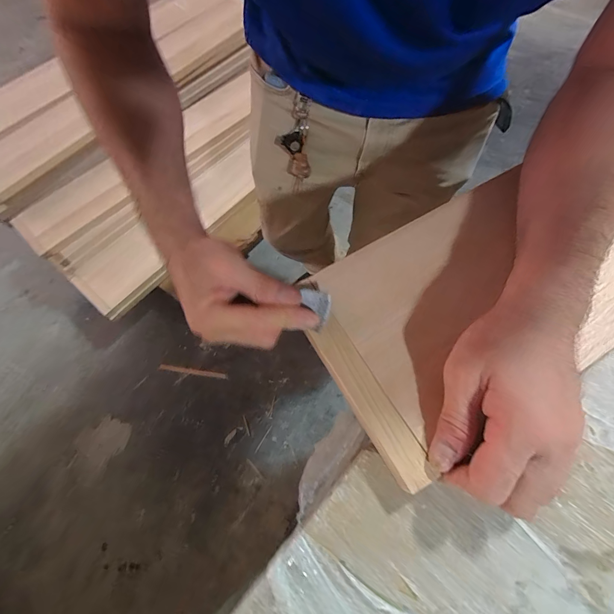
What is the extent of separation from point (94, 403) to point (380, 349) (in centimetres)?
110.3

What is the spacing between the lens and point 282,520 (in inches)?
34.68

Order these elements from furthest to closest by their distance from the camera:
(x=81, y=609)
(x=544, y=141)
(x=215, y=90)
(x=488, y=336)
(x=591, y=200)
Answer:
(x=215, y=90) → (x=81, y=609) → (x=544, y=141) → (x=591, y=200) → (x=488, y=336)

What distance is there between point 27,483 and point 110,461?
25.1 cm

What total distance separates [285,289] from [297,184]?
0.344m

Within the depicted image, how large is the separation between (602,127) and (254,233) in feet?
3.093

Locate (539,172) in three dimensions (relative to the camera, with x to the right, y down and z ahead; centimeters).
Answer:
(19.2, -11.1, 26.5)

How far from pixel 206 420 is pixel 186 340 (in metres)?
0.269

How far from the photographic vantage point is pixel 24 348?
3.541 feet

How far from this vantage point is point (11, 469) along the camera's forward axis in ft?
3.208

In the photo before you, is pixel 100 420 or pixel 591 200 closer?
pixel 591 200

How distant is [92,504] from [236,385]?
1.710 ft

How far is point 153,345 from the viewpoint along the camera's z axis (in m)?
1.091

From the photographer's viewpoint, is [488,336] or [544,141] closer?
[488,336]

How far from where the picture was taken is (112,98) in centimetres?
29.2

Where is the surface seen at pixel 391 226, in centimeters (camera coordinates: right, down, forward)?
(15.9, -15.2, 60.5)

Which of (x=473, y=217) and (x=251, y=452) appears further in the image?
(x=251, y=452)

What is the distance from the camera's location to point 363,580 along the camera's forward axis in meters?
0.217

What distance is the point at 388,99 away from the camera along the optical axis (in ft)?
1.382

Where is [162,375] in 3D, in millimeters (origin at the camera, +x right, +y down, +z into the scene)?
(-477, 225, 1060)

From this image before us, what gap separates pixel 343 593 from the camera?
215 millimetres

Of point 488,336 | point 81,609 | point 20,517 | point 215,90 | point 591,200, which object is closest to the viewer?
point 488,336

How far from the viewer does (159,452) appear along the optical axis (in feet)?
3.218
